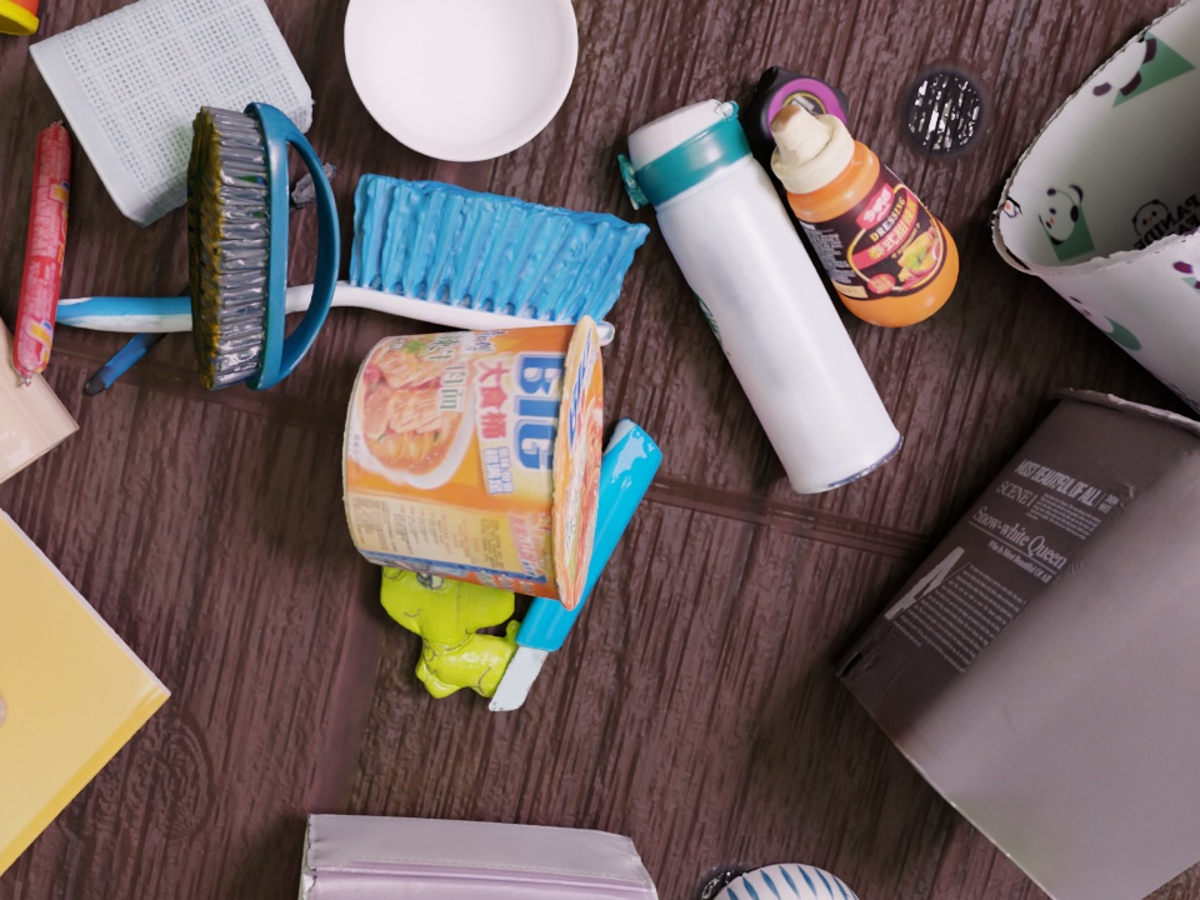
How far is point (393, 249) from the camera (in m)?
0.589
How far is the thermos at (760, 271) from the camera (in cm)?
64.3
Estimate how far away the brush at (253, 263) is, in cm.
56.3
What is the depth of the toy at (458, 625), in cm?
66.7
